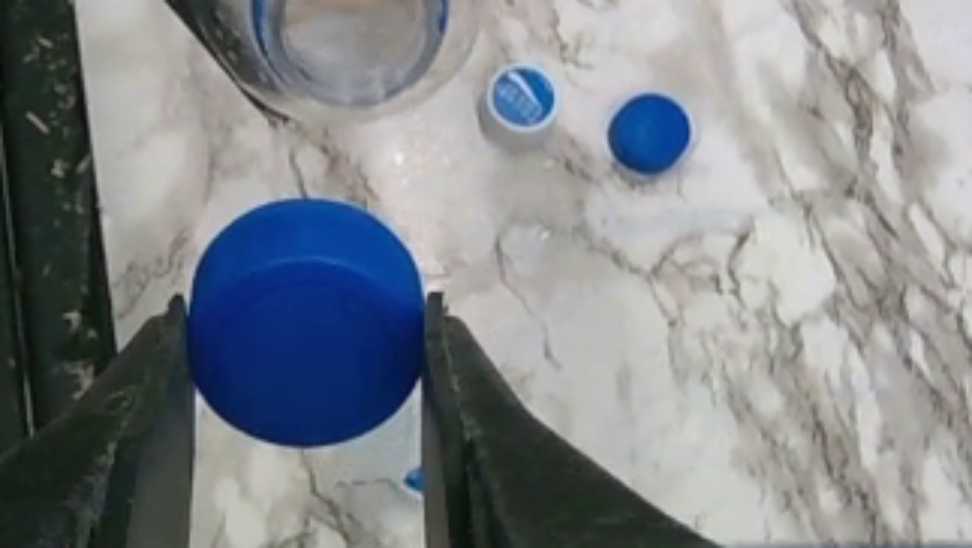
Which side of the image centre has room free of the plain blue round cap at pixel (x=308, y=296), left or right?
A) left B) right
B
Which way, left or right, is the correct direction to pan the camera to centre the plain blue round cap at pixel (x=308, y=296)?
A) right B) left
B
